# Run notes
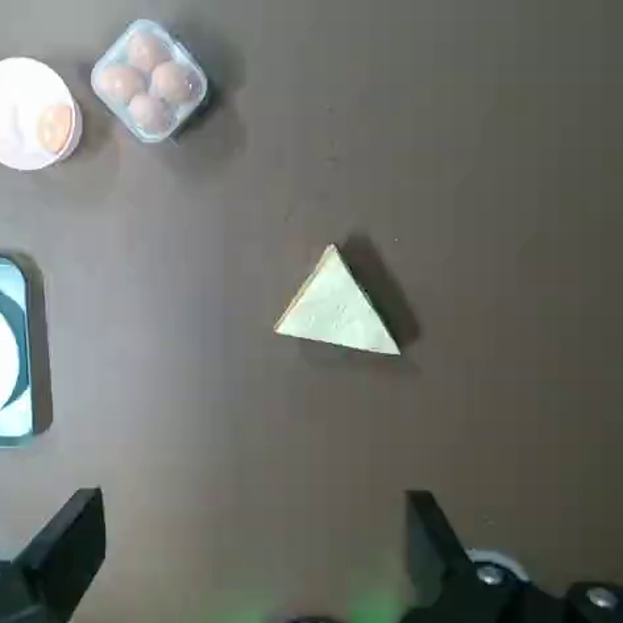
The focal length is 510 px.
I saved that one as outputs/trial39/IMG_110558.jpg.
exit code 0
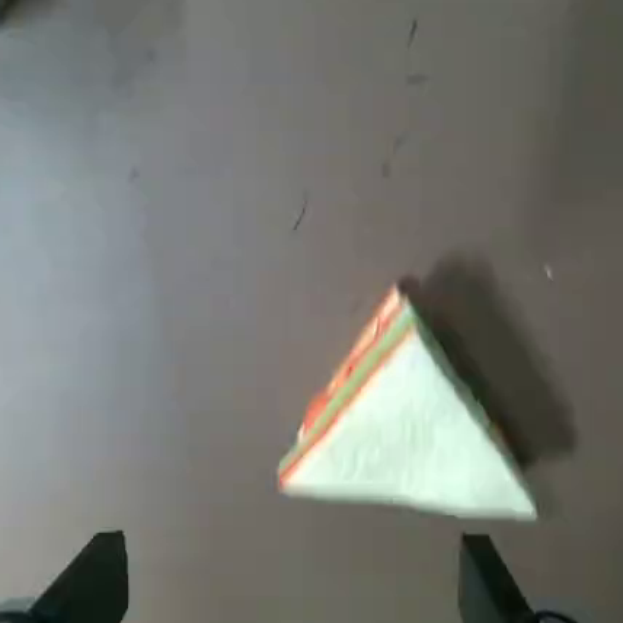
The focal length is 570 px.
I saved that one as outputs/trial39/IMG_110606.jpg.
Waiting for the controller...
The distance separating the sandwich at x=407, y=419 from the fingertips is 140 mm.
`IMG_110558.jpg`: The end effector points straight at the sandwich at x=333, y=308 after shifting 61 mm to the right and 16 mm up.
